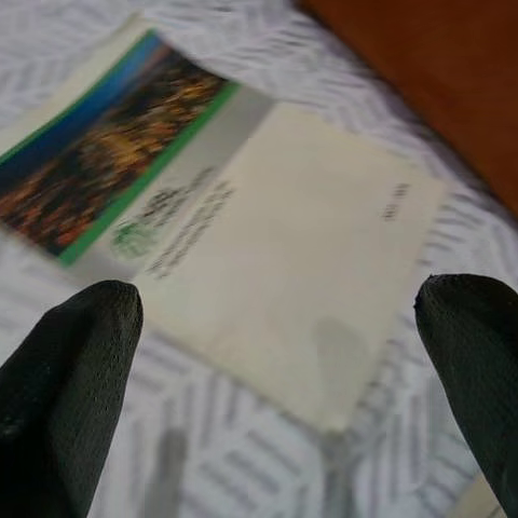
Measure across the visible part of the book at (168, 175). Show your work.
Actual size ≈ 24.8 cm
Endpoints: (46, 101), (394, 314)
Apparent size = √((394 - 46)² + (314 - 101)²) = 408 px
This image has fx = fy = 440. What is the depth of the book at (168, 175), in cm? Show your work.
Distance from the camera = focal length · actual size / apparent size = 440 · 24.8 / 408 = 26.7 cm
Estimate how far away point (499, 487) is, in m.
0.07
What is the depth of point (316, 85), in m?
0.31
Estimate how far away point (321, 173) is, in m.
0.28
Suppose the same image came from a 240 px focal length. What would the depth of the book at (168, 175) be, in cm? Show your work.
Distance from the camera = focal length · actual size / apparent size = 240 · 24.8 / 408 = 14.6 cm
